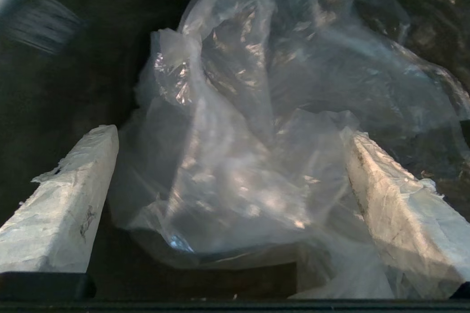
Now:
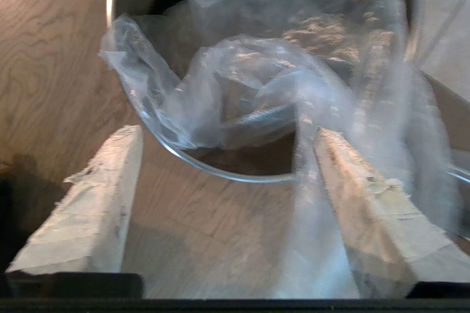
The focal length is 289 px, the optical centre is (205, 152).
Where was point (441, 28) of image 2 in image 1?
out of view
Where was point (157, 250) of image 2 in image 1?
out of view
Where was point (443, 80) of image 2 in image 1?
out of view
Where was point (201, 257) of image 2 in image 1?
out of view
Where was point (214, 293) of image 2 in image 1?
out of view
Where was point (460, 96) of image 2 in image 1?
out of view
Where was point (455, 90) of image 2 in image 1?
out of view
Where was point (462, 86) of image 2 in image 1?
out of view
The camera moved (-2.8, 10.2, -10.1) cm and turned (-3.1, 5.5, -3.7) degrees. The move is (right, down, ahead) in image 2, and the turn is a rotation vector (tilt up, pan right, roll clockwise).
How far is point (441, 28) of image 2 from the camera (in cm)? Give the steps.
In image 1: out of view, so can't triangulate
Depth ≈ 52.0 cm
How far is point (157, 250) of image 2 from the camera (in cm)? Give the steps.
In image 1: out of view, so can't triangulate
Depth ≈ 56.4 cm
